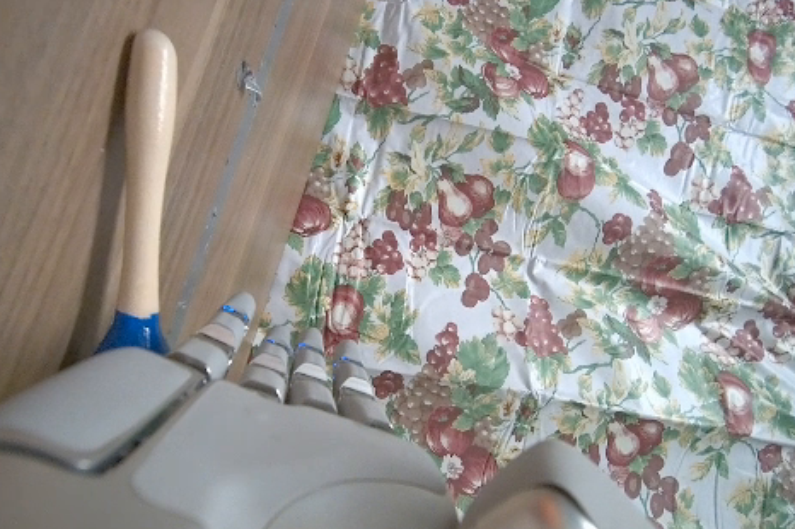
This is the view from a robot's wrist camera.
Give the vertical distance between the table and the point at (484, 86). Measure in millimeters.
202 millimetres

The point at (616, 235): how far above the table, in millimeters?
462 millimetres

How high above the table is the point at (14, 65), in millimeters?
0 millimetres

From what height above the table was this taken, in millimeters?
107 millimetres

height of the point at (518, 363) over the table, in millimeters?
360 millimetres

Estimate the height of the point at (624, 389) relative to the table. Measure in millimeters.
523 millimetres

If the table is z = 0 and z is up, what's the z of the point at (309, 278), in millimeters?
43 millimetres

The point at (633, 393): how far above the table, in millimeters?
536 millimetres

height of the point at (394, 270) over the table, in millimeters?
153 millimetres

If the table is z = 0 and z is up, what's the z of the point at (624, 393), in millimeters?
523 millimetres

